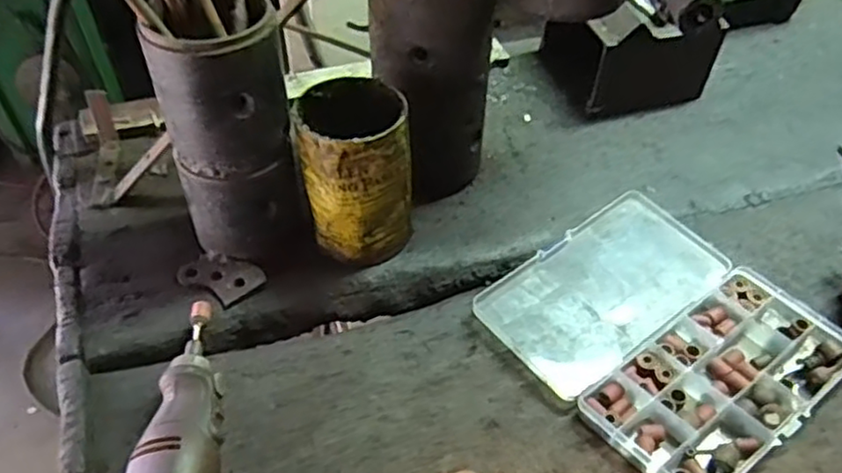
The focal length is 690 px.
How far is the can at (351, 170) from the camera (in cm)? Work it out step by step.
Edge pixels: (346, 76), (360, 266)
Physical span ≈ 13.8 cm
Span in pixels = √((360 − 346)² + (266 − 76)²) = 191 px
Distance = focal length × physical span / span in pixels = 690 × 13.8 / 191 = 49.9 cm
